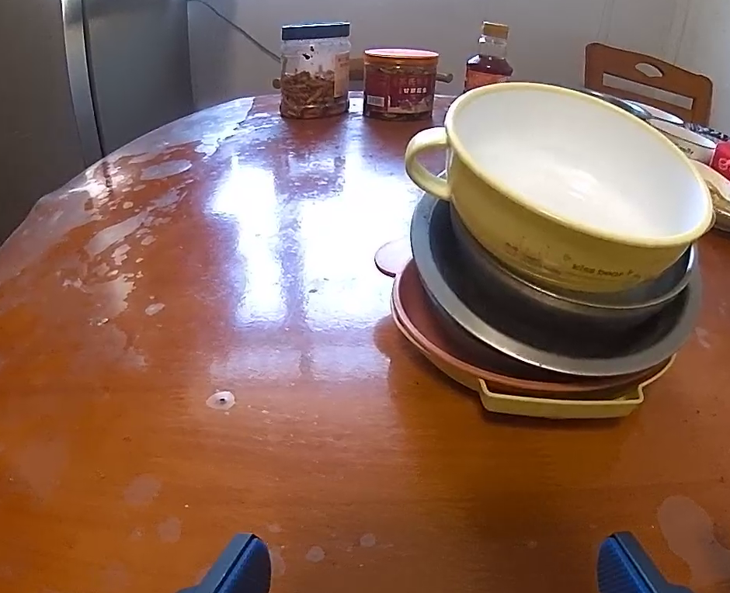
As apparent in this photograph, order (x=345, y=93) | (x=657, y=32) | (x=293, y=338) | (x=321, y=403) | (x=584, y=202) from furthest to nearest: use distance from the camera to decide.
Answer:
(x=657, y=32) → (x=345, y=93) → (x=293, y=338) → (x=321, y=403) → (x=584, y=202)

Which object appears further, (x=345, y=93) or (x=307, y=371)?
(x=345, y=93)

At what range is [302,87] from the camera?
24.18 inches

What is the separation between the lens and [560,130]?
201 mm

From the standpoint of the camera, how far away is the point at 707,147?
1.633 feet

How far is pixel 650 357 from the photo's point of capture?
0.567 ft

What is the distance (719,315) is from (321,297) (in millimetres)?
286

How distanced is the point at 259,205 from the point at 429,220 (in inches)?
8.34

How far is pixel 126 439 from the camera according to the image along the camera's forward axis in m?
0.20

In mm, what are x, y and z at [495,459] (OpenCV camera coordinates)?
(56, 69, 190)

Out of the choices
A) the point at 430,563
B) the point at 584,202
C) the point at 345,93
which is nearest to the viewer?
the point at 430,563

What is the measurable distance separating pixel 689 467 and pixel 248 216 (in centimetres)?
35.3

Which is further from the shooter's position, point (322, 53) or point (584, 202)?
point (322, 53)

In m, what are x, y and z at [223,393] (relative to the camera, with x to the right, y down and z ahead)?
(-0.071, 0.045, 0.224)

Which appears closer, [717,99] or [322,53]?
[322,53]

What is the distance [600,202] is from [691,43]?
1539mm

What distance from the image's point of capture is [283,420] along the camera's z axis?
21.0 centimetres

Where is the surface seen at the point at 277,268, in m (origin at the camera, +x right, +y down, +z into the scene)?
(-0.058, -0.020, 0.315)

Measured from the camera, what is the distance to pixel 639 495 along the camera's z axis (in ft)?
0.56

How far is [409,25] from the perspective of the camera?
4.208 feet

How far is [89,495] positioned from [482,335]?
187 mm

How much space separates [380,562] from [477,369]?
3.43 inches

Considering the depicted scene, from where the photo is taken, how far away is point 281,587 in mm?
146
